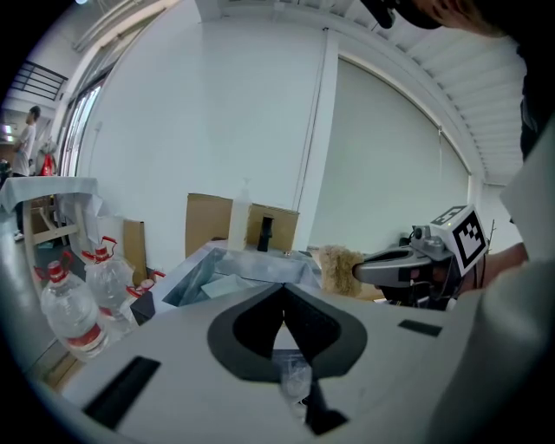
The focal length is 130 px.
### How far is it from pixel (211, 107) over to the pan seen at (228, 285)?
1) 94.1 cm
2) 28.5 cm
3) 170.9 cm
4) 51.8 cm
1

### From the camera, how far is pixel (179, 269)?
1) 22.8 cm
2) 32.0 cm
2

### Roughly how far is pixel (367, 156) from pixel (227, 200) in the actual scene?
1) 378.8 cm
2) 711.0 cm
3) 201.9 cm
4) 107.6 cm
4

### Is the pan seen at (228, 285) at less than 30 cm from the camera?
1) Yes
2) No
2

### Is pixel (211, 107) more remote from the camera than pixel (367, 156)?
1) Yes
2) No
2

